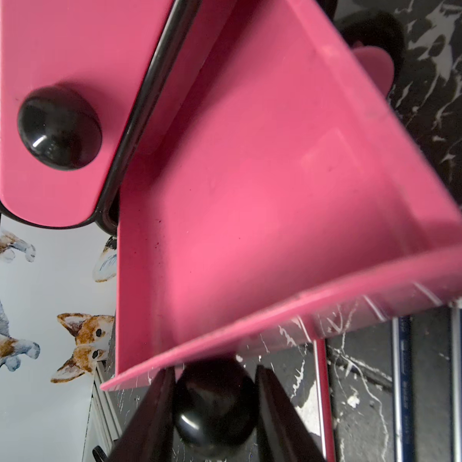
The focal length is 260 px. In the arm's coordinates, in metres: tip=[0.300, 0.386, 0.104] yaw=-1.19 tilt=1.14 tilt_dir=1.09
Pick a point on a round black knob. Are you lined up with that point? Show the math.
Round black knob: at (214, 411)
Going straight down, the gripper lands at: (352, 362)
Offset right in the picture ≈ 0.016 m (measured in the arm's xy plane; from this camera angle, the point appears left of the landing spot)
Offset up in the picture ≈ -0.003 m
Picture right, in the arm's axes = (cos(yaw), sin(yaw)) = (cos(-1.19), sin(-1.19)) = (0.372, -0.928)
Picture up, in the arm's axes = (-sin(yaw), cos(yaw)) = (0.928, 0.372)
Move = offset right × picture right + offset up × picture up = 0.016 × (0.372, -0.928) + (-0.003) × (0.928, 0.372) = (0.003, -0.016) m
Target = tip + move = (0.300, 0.386) + (0.003, -0.016) = (0.303, 0.370) m
Distance to move = √(0.003² + (-0.016)²) = 0.016 m
Lined up (within 0.02 m)? 0.016 < 0.02, so yes
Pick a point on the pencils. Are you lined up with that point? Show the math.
Pencils: at (458, 380)
Going straight down, the gripper lands at: (352, 362)
Offset right in the picture ≈ 0.046 m
Offset up in the picture ≈ -0.001 m
Picture right, in the arm's axes = (cos(yaw), sin(yaw)) = (cos(-1.19), sin(-1.19)) = (0.372, -0.928)
Picture up, in the arm's axes = (-sin(yaw), cos(yaw)) = (0.928, 0.372)
Move = offset right × picture right + offset up × picture up = 0.046 × (0.372, -0.928) + (-0.001) × (0.928, 0.372) = (0.016, -0.043) m
Target = tip + move = (0.300, 0.386) + (0.016, -0.043) = (0.316, 0.343) m
Distance to move = √(0.016² + (-0.043)²) = 0.046 m
Lined up (within 0.02 m)? 0.046 ≥ 0.02, so no
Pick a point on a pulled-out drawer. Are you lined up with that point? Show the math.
Pulled-out drawer: at (257, 179)
Going straight down, the gripper lands at: (352, 362)
Offset right in the picture ≈ 0.011 m (measured in the arm's xy plane; from this camera angle, the point appears left of the landing spot)
Offset up in the picture ≈ 0.076 m
Picture right, in the arm's axes = (cos(yaw), sin(yaw)) = (cos(-1.19), sin(-1.19)) = (0.372, -0.928)
Picture up, in the arm's axes = (-sin(yaw), cos(yaw)) = (0.928, 0.372)
Move = offset right × picture right + offset up × picture up = 0.011 × (0.372, -0.928) + 0.076 × (0.928, 0.372) = (0.075, 0.018) m
Target = tip + move = (0.300, 0.386) + (0.075, 0.018) = (0.375, 0.404) m
Distance to move = √(0.075² + 0.018²) = 0.077 m
Lined up (within 0.02 m)? 0.077 ≥ 0.02, so no
